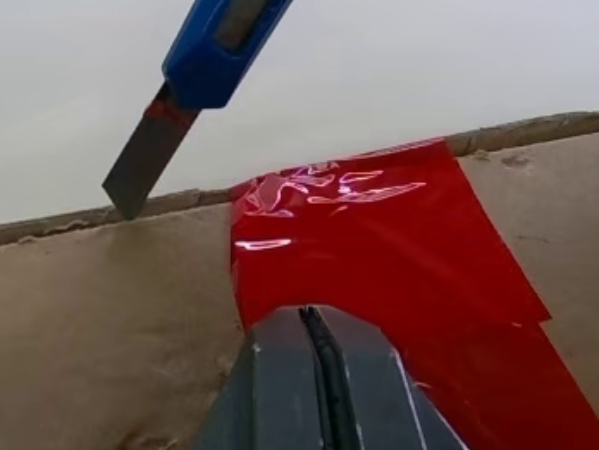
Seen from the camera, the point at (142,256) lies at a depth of 12 cm.
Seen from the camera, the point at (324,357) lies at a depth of 7 cm.
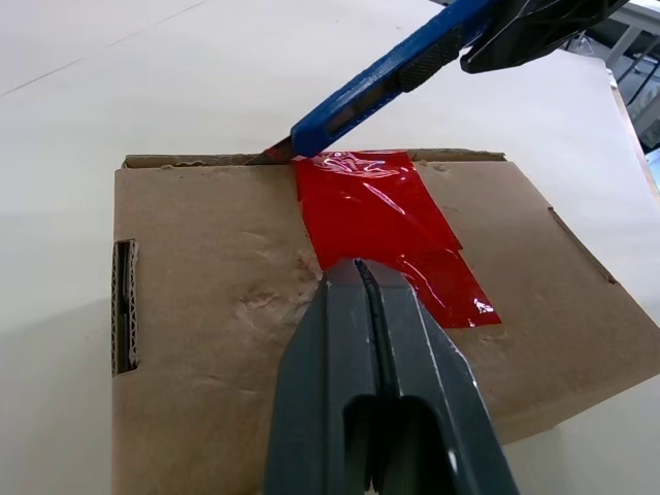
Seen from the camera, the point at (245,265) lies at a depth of 11 cm.
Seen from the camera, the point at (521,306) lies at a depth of 12 cm.
